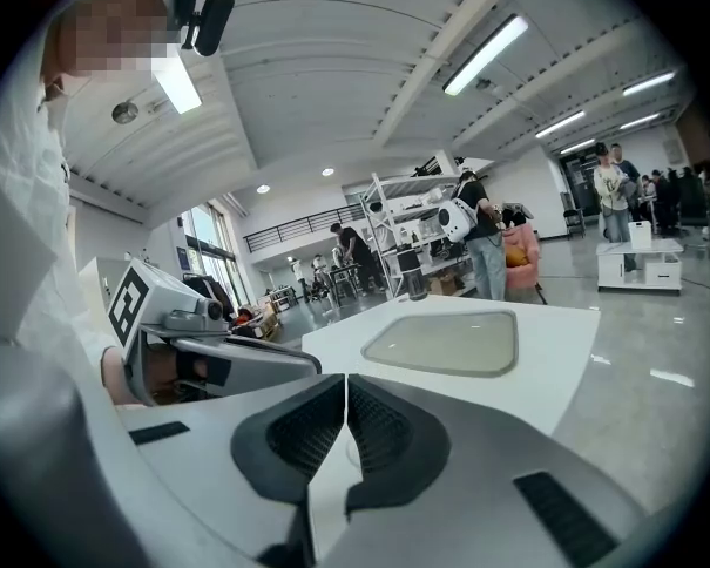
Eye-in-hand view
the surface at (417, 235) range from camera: 252 centimetres
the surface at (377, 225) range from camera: 260 centimetres
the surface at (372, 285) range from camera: 402 centimetres
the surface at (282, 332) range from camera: 322 centimetres
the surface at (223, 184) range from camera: 195 centimetres
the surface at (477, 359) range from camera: 28 centimetres
